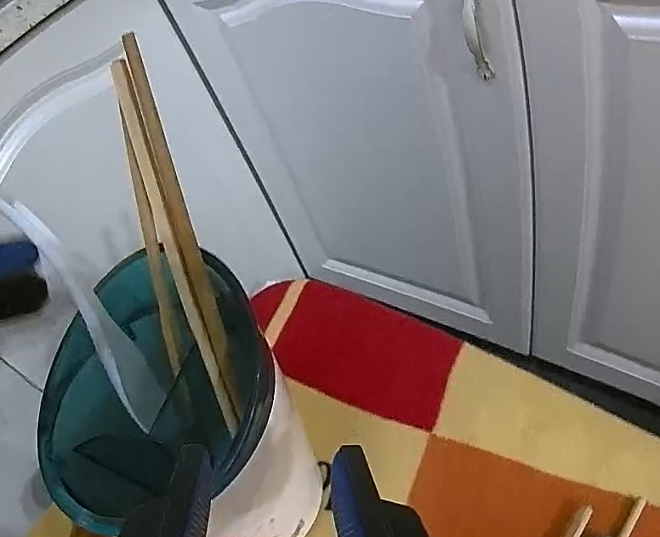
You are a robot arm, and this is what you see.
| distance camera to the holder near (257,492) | 193 mm. |
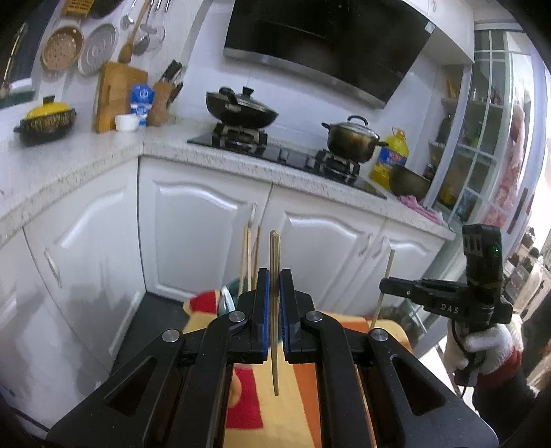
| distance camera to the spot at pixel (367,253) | 785 mm. |
